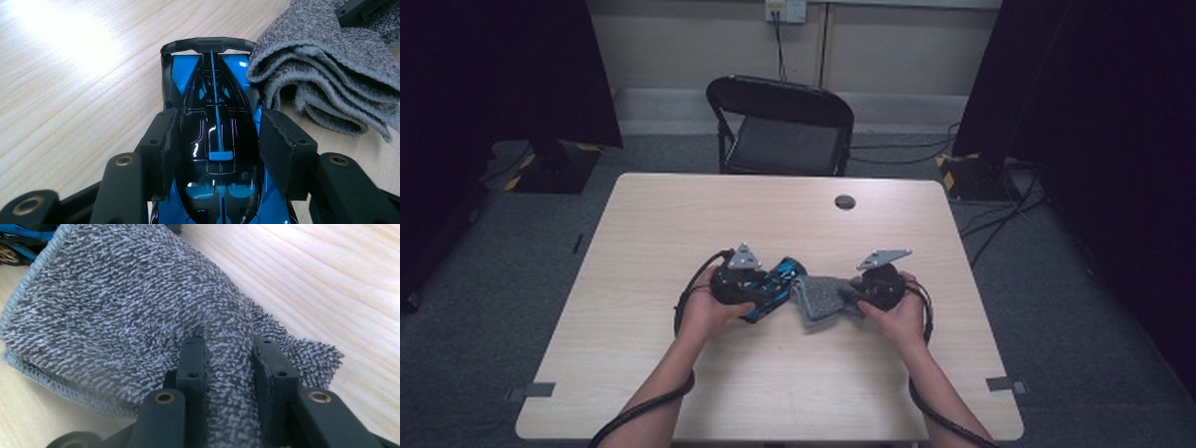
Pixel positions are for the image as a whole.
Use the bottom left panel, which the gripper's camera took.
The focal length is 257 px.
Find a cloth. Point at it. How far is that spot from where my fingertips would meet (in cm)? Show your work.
Where the fingertips would meet: pixel (223, 356), depth ≈ 11.2 cm
Cloth: pixel (118, 307), depth ≈ 9.0 cm
Ahead = object depth - fingertip depth = 9.0 - 11.2 = -2.2 cm
Right of the fingertips ≈ -3.9 cm
Down from the fingertips ≈ -1.9 cm
Distance = sqrt(ahead^2 + right^2 + down^2) = sqrt((-2.2)^2 + (-3.9)^2 + (-1.9)^2) = 4.9 cm
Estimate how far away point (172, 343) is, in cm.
9.0
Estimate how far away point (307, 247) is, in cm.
17.1
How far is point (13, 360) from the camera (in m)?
0.115
